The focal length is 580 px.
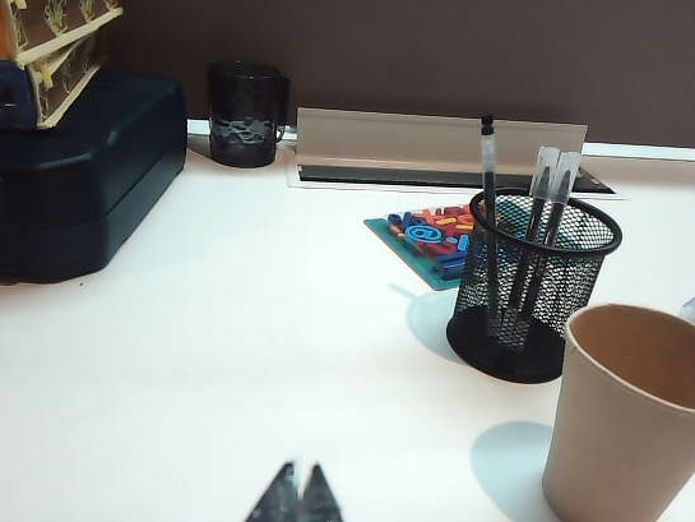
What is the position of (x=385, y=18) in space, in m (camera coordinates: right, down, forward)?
(0.044, -0.279, 0.664)

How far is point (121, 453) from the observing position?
0.29m

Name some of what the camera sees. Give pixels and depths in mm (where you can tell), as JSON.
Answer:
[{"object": "black wire-mesh pen container", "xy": [531, 280]}, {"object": "slim black pen", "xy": [489, 165], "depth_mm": 362}, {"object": "tan paper cup", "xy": [645, 421], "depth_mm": 226}, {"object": "cable tray", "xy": [435, 144]}, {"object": "dark mug", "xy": [245, 115], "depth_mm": 619}]

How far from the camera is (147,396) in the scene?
0.33 meters

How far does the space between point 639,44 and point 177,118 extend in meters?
0.57

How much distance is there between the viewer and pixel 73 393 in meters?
0.32

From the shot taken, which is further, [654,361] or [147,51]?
[147,51]

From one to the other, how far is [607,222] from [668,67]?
0.51 m

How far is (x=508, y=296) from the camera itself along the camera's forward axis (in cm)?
34.7

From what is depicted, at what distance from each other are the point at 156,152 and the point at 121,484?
1.040 ft

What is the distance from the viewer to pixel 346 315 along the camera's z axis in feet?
1.35

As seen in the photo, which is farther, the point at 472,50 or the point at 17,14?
the point at 472,50

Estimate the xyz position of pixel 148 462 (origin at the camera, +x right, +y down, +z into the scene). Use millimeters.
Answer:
(-97, 99, 287)

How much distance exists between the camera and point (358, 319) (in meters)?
0.41

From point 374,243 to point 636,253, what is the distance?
25.1cm

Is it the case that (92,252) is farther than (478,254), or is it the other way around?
(92,252)

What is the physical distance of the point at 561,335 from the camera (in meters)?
0.35

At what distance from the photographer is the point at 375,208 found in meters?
0.58
